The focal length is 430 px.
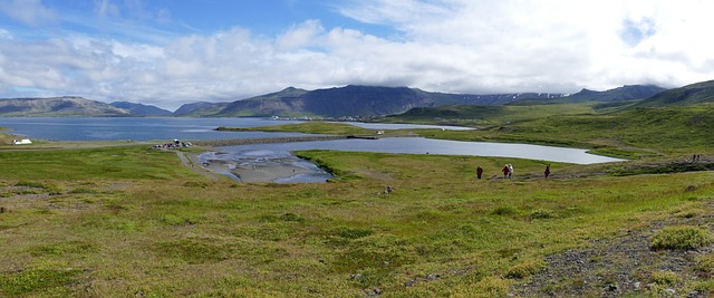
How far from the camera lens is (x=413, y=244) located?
86.1 ft

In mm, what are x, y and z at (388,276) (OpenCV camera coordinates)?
(1525, 6099, 20625)

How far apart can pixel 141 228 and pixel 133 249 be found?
766 cm

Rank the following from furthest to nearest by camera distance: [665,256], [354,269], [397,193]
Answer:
[397,193] → [354,269] → [665,256]

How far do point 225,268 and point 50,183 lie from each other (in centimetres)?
5967

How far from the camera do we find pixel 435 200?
154ft

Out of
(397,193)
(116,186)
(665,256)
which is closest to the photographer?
(665,256)

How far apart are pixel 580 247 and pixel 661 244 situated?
11.2 feet

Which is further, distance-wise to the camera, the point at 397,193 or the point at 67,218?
the point at 397,193

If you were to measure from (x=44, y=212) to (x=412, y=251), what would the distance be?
3600 centimetres

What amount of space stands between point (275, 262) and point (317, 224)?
10.9 meters

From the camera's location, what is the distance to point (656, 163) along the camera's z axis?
75.8 meters

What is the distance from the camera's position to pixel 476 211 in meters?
37.6

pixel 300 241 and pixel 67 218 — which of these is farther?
pixel 67 218

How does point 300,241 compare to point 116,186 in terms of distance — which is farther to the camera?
point 116,186

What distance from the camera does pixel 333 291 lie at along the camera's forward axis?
1878cm

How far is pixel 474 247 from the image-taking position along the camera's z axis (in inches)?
1000

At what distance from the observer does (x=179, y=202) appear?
4653cm

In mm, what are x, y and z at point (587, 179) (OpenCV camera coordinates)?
(34083, 4456, 63625)

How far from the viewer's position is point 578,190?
4912cm

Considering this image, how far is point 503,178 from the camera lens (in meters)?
75.4

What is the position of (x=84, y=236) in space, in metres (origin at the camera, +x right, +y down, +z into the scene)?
(-19.53, 6.23, 30.80)

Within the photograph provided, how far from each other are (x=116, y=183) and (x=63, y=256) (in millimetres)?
51315
